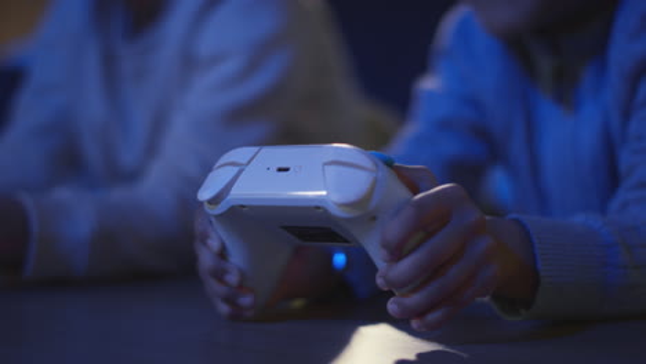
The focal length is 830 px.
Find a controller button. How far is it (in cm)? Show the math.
Location: (348, 184)
Edge pixels: (325, 179), (372, 189)
Size in the image = √((372 − 325)² + (189 − 179)²) = 48 px
True size ≈ 3.2 cm
Depth = focal length × true size / size in the image = 830 × 3.2 / 48 = 55.3 cm
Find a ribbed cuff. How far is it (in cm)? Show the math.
Location: (562, 270)
Edge pixels: (552, 317), (572, 222)
Size in the image = √((572 − 552)² + (317 − 222)²) = 97 px
True size ≈ 7.6 cm
Depth = focal length × true size / size in the image = 830 × 7.6 / 97 = 65.0 cm
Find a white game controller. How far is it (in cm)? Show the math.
Location: (297, 206)
Edge pixels: (211, 219), (405, 186)
Size in the image = √((405 − 211)² + (219 − 186)²) = 197 px
True size ≈ 13.8 cm
Depth = focal length × true size / size in the image = 830 × 13.8 / 197 = 58.1 cm
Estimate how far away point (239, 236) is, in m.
0.645
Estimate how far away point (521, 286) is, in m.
0.643
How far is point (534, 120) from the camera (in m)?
0.944
